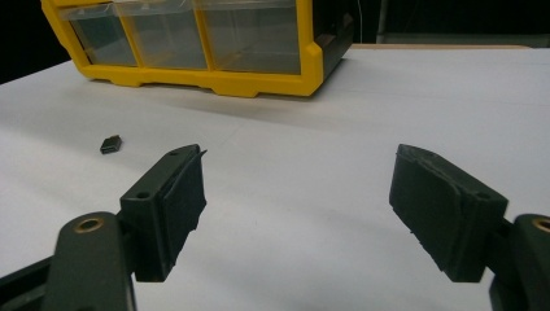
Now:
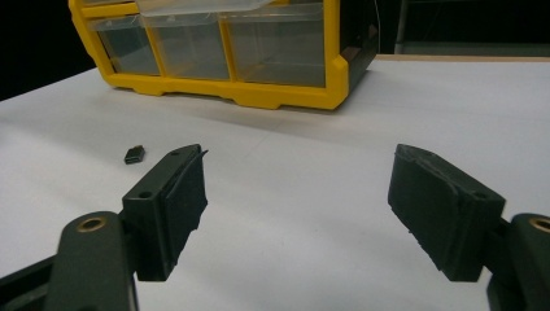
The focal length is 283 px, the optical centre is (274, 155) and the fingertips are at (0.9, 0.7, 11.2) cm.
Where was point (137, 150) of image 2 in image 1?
[114, 139]
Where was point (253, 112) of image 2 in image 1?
[231, 100]
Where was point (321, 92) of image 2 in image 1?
[296, 79]
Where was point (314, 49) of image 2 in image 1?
[291, 38]
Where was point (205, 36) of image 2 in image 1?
[182, 26]
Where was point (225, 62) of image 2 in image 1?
[202, 51]
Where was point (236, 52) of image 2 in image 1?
[213, 41]
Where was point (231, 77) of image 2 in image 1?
[208, 66]
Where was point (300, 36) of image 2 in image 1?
[278, 26]
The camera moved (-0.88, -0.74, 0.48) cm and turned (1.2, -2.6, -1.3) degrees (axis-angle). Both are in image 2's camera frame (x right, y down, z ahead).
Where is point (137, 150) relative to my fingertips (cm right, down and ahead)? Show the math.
In image 1: (114, 139)
Lens distortion: small
Corrected for the turn = (114, 139) rotated by (-1.2, 2.6, 1.3) degrees = (131, 142)
Shift in y = 142 - 150 = -8 px, too small to triangulate
Depth by eye ≈ 27.2 cm
Right of the camera = (x - centre x) × depth / focal length = (137 - 274) × 27.2 / 283 = -13.2 cm
Down from the camera = (y - centre y) × depth / focal length = (150 - 155) × 27.2 / 283 = -0.5 cm
From the fingertips = (right, down, depth) - fingertips = (-13.2, -0.5, 27.2) - (0.9, 0.7, 11.2) = (-14.1, -1.2, 16.0) cm
Would the fingertips close on that exact spot? no
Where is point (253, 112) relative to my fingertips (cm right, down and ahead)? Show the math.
In image 1: (231, 100)
Lens distortion: small
Corrected for the turn = (231, 100) rotated by (-1.2, 2.6, 1.3) degrees = (245, 106)
Shift in x = 245 - 253 = -8 px, too small to triangulate
Depth by eye ≈ 32.2 cm
Right of the camera = (x - centre x) × depth / focal length = (253 - 274) × 32.2 / 283 = -2.4 cm
Down from the camera = (y - centre y) × depth / focal length = (112 - 155) × 32.2 / 283 = -4.9 cm
From the fingertips = (right, down, depth) - fingertips = (-2.4, -4.9, 32.2) - (0.9, 0.7, 11.2) = (-3.3, -5.6, 21.0) cm
Would the fingertips close on that exact spot? no
